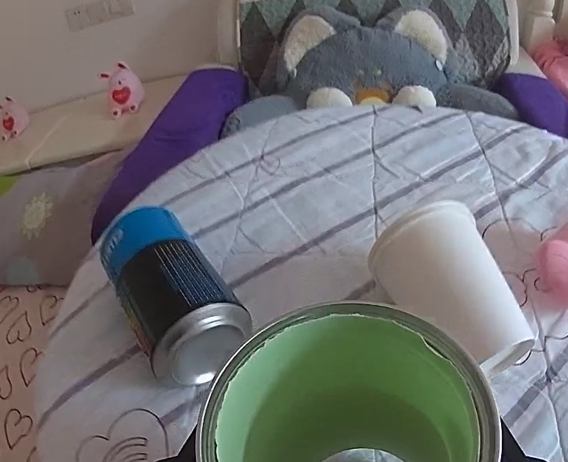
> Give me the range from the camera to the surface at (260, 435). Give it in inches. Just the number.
3.8
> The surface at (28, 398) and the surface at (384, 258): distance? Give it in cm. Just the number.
84.8
